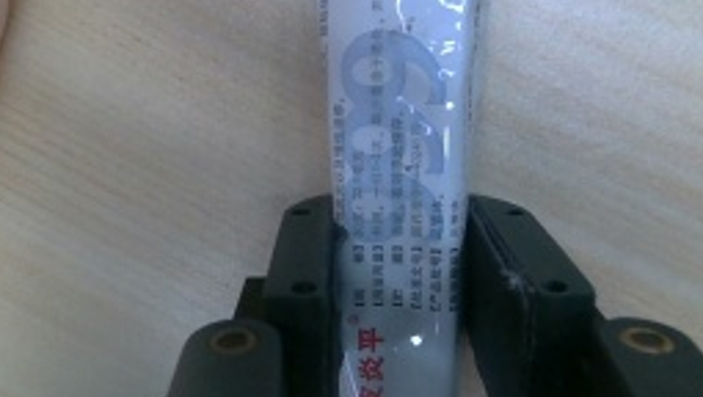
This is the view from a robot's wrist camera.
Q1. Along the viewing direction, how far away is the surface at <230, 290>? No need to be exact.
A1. 12 centimeters

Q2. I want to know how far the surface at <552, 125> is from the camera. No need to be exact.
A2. 11 centimeters

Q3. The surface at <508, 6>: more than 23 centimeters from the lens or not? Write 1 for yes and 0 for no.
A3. 0

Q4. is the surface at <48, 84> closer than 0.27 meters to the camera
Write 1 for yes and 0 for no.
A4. 1

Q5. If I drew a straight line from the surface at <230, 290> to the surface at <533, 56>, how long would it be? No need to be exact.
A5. 7 centimeters

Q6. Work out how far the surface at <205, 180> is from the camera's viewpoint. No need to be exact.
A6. 11 centimeters

